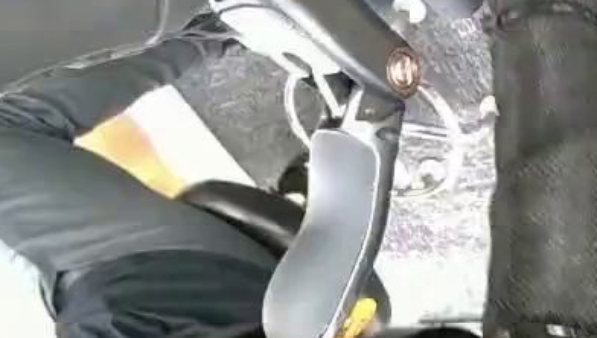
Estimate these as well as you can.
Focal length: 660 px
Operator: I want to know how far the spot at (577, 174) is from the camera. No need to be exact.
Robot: 10cm
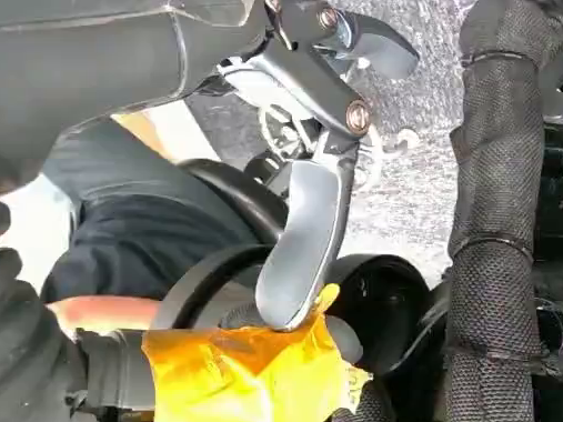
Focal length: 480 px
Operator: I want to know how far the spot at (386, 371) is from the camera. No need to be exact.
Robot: 15cm
